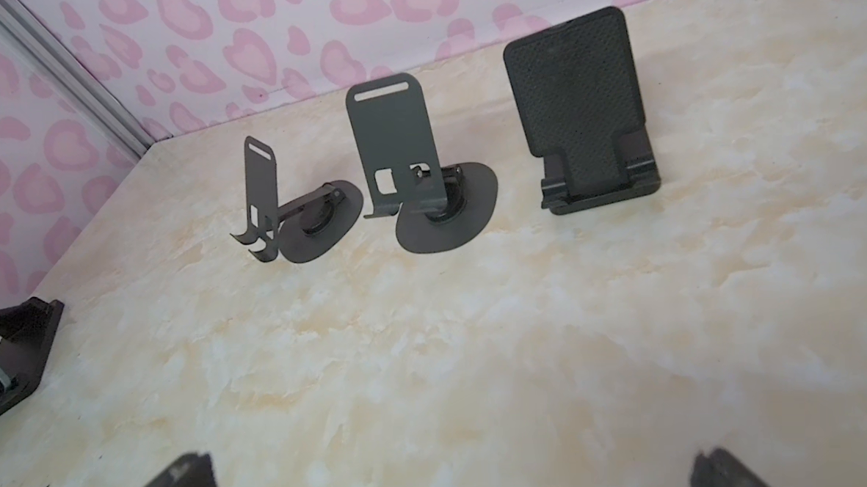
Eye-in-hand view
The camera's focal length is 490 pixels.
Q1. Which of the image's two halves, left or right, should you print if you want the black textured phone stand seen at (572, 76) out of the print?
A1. left

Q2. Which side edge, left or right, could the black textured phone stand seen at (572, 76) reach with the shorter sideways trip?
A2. right

